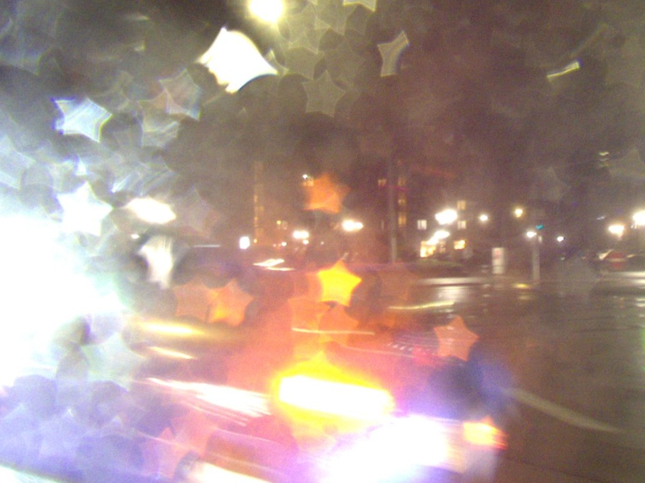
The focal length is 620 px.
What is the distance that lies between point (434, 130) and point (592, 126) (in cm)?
1793

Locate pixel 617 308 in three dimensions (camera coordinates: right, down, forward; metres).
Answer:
(9.65, 2.12, 19.55)

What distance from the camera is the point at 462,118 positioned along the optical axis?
244ft

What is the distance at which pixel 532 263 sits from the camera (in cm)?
3889

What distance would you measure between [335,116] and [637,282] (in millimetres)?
52975

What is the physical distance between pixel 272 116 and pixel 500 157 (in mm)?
44470

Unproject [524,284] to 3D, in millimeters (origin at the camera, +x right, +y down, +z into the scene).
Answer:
(10428, 2119, 31248)

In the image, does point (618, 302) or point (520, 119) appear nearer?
point (618, 302)

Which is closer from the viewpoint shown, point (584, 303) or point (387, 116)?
point (584, 303)

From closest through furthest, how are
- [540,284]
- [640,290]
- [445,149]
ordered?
[640,290] < [540,284] < [445,149]

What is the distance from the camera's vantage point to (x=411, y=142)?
71011 millimetres

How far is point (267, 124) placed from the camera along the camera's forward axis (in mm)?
32710

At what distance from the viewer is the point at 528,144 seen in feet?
205

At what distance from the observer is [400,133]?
68.4m

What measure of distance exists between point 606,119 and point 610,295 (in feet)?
139

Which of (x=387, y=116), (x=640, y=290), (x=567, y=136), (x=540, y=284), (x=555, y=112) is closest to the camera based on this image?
(x=640, y=290)

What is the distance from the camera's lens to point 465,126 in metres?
74.4

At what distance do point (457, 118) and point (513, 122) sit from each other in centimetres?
862

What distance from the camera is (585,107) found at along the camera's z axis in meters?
59.0

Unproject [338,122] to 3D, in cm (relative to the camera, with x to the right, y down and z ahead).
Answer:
(187, -1202, 6416)

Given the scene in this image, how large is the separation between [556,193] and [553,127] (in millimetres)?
8122

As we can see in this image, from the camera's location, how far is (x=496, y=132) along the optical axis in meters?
67.4

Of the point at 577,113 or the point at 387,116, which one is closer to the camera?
the point at 387,116
